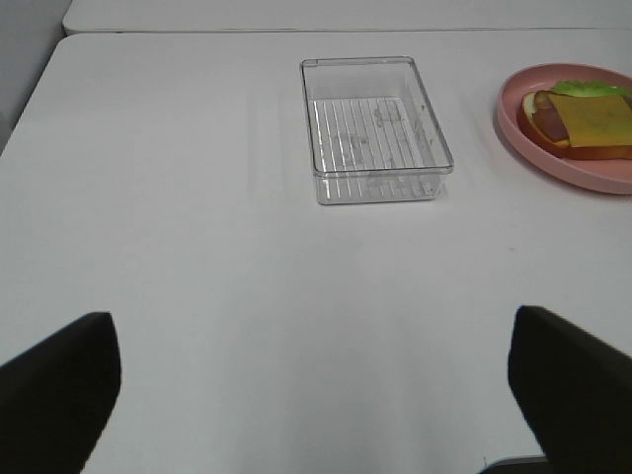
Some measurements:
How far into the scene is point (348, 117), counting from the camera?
Roughly 57.7 cm.
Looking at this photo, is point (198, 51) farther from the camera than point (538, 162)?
Yep.
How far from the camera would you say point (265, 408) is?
Around 35.2 cm.
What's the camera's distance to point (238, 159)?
It's about 52.4 cm away.
